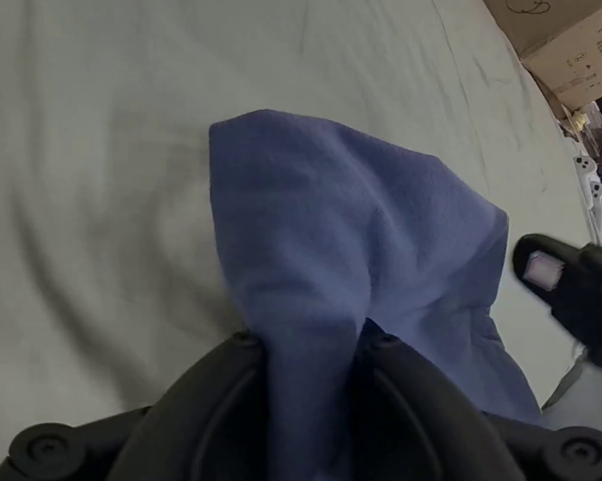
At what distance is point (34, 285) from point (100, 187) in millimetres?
53

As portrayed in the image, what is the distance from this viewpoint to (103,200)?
132 mm

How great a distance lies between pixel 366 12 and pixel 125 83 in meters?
0.25

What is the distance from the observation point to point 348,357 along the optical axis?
9.7 cm

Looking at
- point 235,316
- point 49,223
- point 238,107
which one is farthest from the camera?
point 238,107

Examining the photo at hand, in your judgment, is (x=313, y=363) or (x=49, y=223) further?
(x=49, y=223)

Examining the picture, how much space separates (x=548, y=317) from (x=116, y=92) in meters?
0.47

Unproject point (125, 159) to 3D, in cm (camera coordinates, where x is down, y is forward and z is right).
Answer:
(-3.5, 14.1, -8.2)

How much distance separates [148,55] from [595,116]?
1.45m

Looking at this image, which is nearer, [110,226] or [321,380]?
[321,380]

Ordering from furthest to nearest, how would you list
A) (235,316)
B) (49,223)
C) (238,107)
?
(238,107)
(235,316)
(49,223)

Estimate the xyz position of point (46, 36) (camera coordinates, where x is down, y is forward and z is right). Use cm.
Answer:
(-9.9, 12.2, -13.9)

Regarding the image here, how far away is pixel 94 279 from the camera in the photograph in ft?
0.41

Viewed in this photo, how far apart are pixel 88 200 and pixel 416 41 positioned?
14.02 inches

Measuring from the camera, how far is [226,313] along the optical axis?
151 millimetres

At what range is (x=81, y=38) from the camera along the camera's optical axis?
0.440 ft

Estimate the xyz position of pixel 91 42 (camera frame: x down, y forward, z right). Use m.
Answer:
(-0.100, 0.137, -0.116)

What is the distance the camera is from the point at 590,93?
2.505ft

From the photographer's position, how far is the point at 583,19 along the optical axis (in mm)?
455

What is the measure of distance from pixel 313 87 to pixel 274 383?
0.19 m

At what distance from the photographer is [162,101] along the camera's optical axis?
0.15m

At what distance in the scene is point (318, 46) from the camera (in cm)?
22.7

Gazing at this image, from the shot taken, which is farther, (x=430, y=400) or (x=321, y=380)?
(x=321, y=380)
